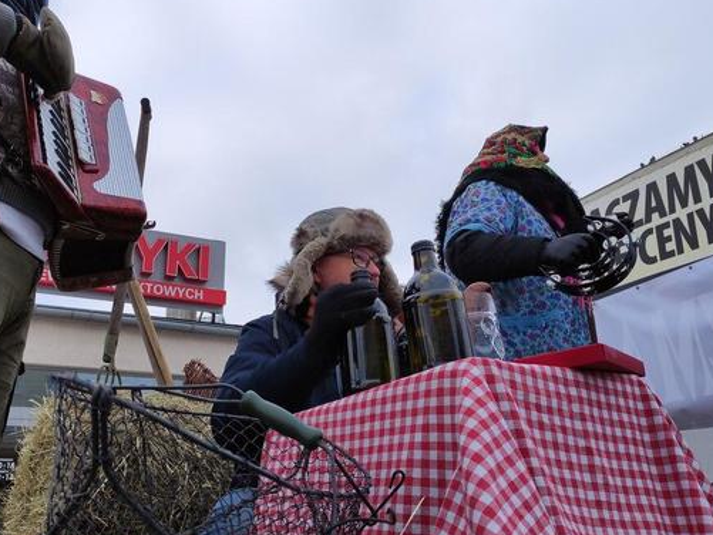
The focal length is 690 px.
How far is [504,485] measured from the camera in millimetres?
1002

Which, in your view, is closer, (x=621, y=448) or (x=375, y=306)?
(x=621, y=448)

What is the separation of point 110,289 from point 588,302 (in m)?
9.41

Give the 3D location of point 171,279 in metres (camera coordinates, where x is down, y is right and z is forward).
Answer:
(0.21, -3.25, 11.98)

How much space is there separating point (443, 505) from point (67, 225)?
3.79 ft

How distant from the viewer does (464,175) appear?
94.1 inches

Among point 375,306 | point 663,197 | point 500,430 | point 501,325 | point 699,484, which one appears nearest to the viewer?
point 500,430

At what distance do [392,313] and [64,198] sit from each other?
1342mm

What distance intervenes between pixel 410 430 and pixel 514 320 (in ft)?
3.31

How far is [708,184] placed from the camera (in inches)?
365

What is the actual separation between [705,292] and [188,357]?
826 centimetres

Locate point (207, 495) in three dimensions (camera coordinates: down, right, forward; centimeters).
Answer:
(48, -31, 142)

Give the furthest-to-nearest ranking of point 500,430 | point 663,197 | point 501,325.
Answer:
point 663,197, point 501,325, point 500,430

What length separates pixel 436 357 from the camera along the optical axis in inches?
58.8

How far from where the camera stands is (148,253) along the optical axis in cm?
1197

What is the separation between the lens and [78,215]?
166 centimetres

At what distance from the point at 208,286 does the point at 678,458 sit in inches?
446

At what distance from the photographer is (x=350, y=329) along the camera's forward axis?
1.72 metres

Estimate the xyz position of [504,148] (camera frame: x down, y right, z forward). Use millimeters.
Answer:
(-397, 494, 2365)

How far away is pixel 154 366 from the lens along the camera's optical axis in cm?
392

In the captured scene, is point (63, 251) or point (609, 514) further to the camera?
point (63, 251)

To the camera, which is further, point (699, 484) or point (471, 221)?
point (471, 221)

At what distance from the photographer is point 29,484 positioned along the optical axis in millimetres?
4057
